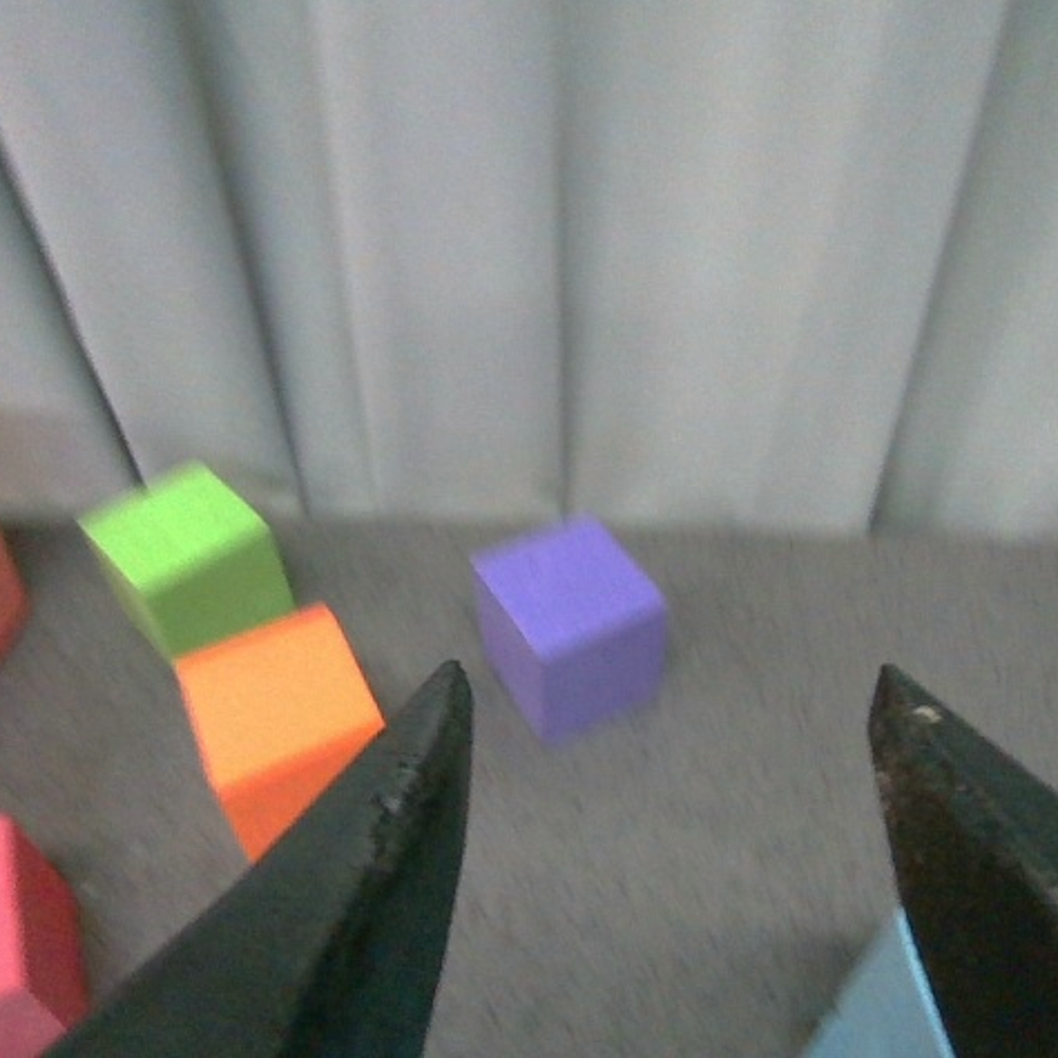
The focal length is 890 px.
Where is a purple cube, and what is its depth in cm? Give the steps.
Location: (568, 610)
Opposite edges: (532, 533), (615, 714)
Size in the image = √((615 − 532)² + (714 − 533)²) = 199 px
Physical size ≈ 8.5 cm
Depth = focal length × physical size ÷ size in the image = 890 × 8.5 ÷ 199 = 38.0 cm
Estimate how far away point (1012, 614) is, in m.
0.450
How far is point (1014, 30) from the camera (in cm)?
34.5
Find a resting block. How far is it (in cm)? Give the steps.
Location: (280, 706)
Opposite edges: (204, 765), (368, 688)
Size in the image = √((368 − 204)² + (765 − 688)²) = 181 px
Physical size ≈ 5.9 cm
Depth = focal length × physical size ÷ size in the image = 890 × 5.9 ÷ 181 = 29.0 cm
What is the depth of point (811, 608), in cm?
44.7
